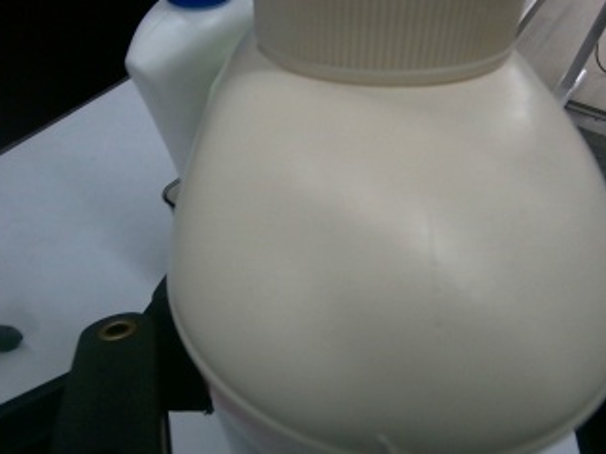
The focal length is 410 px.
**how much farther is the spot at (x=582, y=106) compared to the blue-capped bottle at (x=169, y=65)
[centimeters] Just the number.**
123.0

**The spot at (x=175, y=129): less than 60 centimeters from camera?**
Yep.

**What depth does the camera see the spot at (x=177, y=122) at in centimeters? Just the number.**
23.3

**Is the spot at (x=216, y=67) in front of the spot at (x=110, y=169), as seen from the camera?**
Yep.

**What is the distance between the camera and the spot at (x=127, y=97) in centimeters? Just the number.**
51.3

